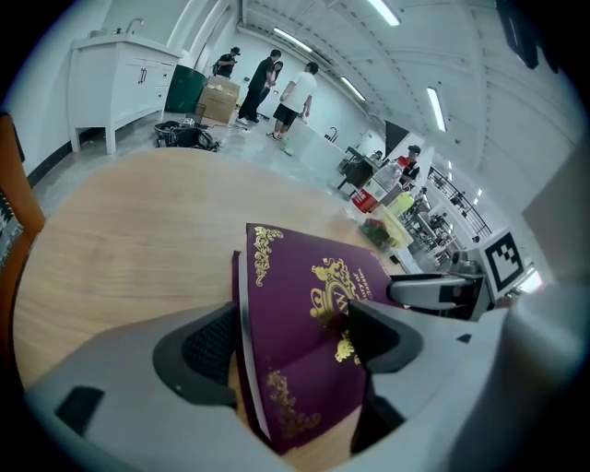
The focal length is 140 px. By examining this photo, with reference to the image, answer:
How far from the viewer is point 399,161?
0.292m

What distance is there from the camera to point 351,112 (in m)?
3.853

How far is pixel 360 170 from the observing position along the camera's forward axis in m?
2.111

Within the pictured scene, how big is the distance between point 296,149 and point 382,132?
199.99 inches

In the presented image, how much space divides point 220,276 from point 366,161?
2.586 meters

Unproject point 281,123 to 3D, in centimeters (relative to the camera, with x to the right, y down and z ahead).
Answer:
(-20.8, -213.7, 219.8)

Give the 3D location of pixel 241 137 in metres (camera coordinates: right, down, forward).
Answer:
(-0.714, -1.388, 1.660)

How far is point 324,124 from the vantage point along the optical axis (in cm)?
413.9

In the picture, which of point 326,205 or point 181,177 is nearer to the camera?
point 181,177

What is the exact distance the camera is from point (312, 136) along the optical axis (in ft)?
6.526

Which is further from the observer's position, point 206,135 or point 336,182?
point 336,182

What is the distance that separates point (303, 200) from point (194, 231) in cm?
23.3

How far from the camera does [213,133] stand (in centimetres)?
133.0

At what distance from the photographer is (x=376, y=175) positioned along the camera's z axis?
13.05 inches

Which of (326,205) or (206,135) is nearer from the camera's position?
(326,205)

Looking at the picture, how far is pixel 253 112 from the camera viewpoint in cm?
263.3

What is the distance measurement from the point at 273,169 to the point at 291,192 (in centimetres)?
137.4

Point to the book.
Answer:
(295,378)
